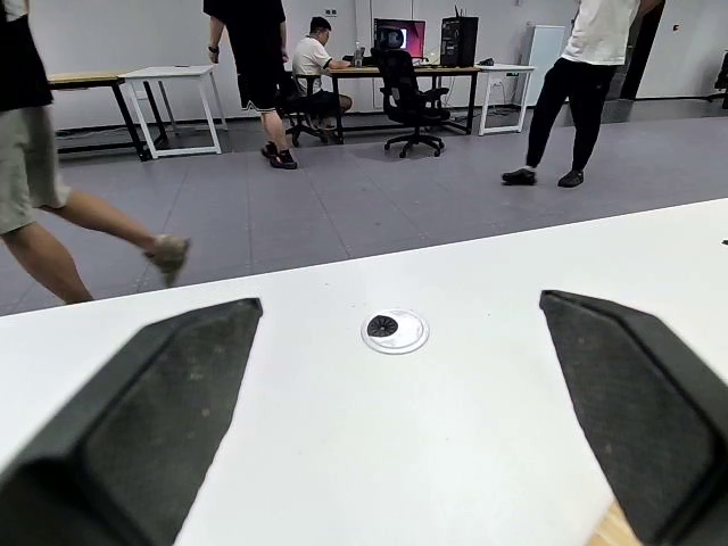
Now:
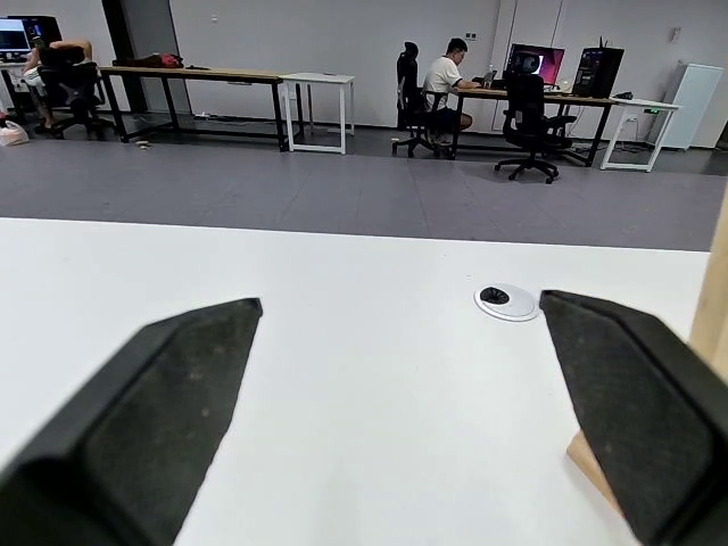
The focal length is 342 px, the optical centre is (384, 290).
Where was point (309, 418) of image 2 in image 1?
out of view
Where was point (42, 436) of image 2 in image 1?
on the gripper
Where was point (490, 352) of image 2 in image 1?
[384, 404]
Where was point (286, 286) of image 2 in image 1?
hidden
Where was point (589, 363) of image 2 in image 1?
on the gripper
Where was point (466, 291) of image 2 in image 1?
[353, 327]
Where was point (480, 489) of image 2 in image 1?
out of view
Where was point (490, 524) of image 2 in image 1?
out of view
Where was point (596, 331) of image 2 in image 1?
on the gripper
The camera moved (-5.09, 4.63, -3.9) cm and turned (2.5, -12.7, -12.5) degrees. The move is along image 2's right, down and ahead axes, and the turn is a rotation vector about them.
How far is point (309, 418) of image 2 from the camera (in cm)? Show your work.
Same point in image 1: out of view, so can't triangulate
Estimated depth ≈ 21.4 cm
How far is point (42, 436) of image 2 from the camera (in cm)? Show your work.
Same point in image 1: it moves with the camera, so can't triangulate
Estimated depth ≈ 4.4 cm
